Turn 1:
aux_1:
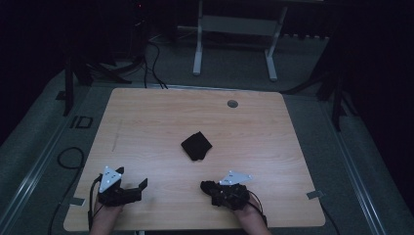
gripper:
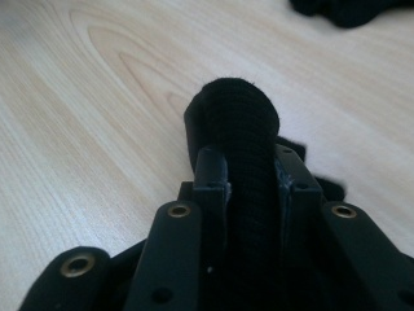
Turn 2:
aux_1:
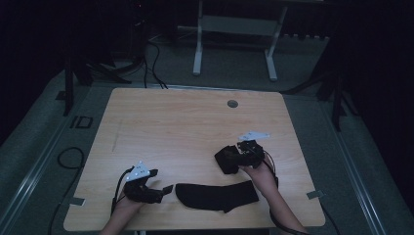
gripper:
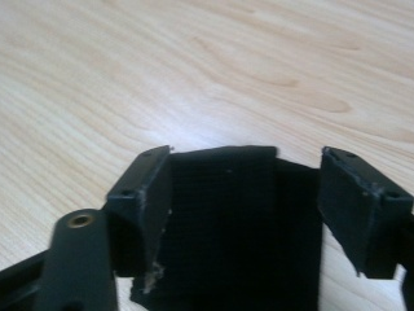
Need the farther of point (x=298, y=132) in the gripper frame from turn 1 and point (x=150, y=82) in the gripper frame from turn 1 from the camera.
The farther one is point (x=150, y=82) in the gripper frame from turn 1.
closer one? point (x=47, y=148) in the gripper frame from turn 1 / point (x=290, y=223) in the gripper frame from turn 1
Point (x=290, y=223) in the gripper frame from turn 1 is closer.
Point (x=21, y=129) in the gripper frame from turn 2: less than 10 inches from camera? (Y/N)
Y
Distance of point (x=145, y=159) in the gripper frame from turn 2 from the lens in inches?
3.6 inches from the camera.
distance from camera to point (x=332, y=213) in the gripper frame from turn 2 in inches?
About 3.5 inches from the camera.
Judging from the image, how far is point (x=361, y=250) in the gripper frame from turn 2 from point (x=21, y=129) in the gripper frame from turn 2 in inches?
About 9.0 inches.
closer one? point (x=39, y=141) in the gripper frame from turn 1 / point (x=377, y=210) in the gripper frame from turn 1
Point (x=377, y=210) in the gripper frame from turn 1 is closer to the camera.
